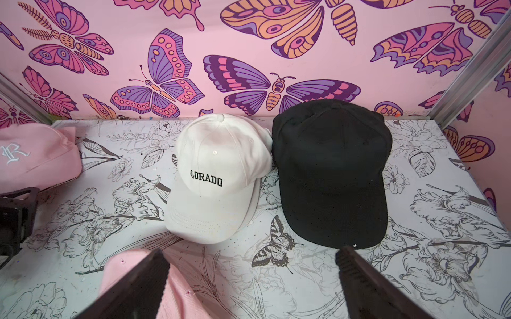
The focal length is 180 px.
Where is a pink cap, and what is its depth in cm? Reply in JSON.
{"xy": [180, 306], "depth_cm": 23.4}
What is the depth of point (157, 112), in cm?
56.0
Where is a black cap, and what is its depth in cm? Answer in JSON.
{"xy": [332, 138], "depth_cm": 26.5}
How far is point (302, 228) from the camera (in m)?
0.30
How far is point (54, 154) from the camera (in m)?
0.44
